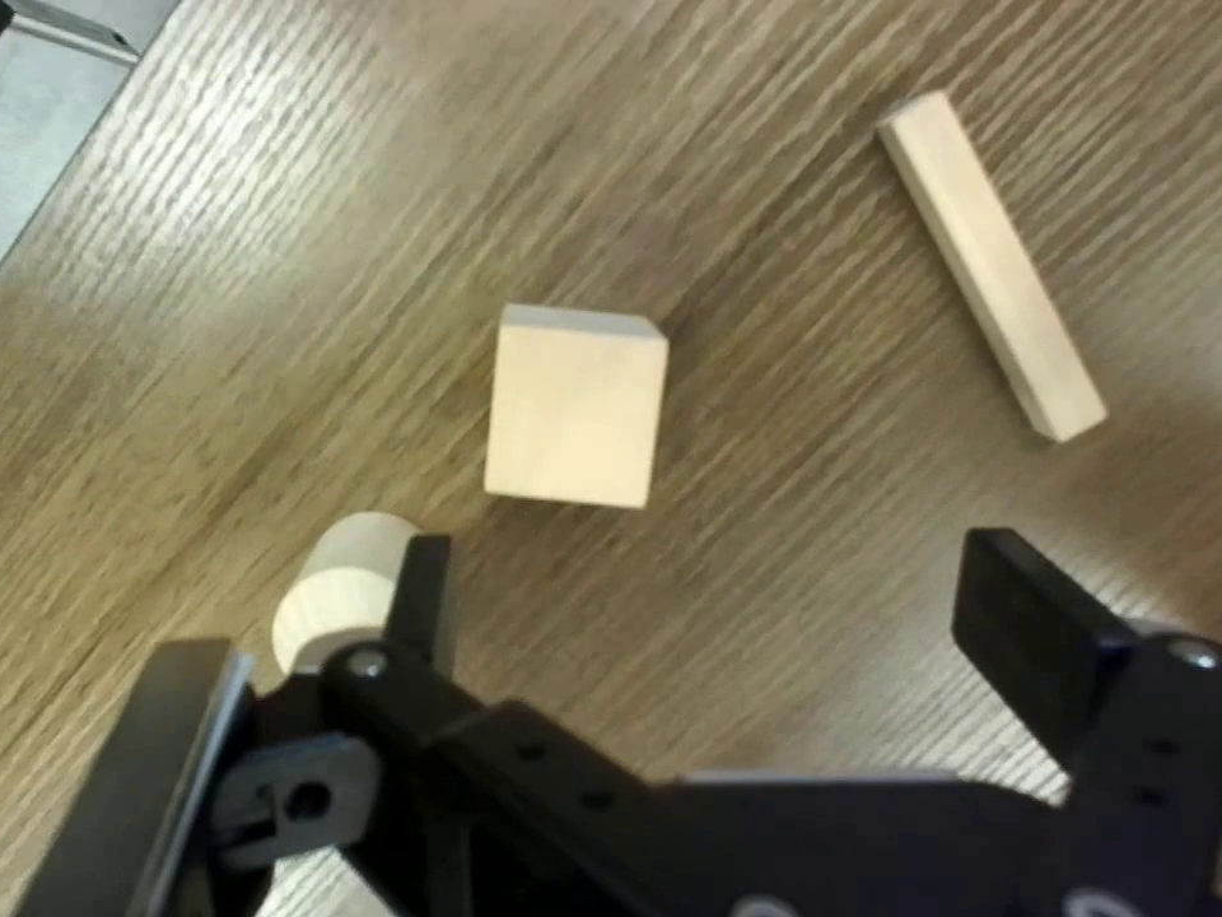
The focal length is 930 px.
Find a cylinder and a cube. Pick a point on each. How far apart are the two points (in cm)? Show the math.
Cylinder: at (341, 594), depth ≈ 17.6 cm
Cube: at (578, 414), depth ≈ 16.5 cm
Difference across the image ≈ 5.5 cm
Depth difference = 17.6 − 16.5 = 1.1 cm
Straight-line distance = √(difference across the image² + depth difference²) = √(5.5² + 1.1²) = 5.6 cm
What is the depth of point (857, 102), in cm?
17.7
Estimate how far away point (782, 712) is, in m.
0.215
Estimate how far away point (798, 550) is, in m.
0.203
